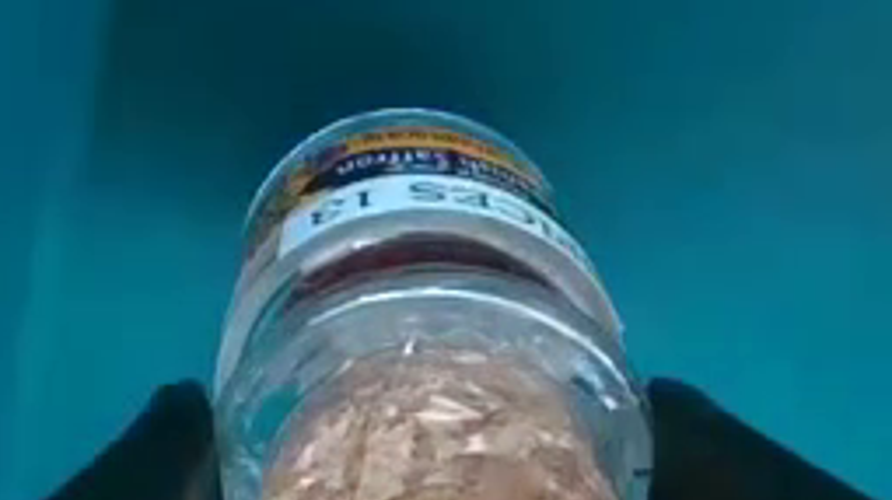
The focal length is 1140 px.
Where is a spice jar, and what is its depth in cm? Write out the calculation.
Position in the image: (428, 393)
Endpoints: (218, 398), (641, 398)
Size in the image = 641 - 218 = 423 px
Physical size: about 3.6 cm
Depth = focal length * physical size / size in the image = 1140 * 3.6 / 423 = 9.7 cm
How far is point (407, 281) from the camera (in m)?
0.097
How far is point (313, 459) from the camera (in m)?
0.091
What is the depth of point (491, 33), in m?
0.148
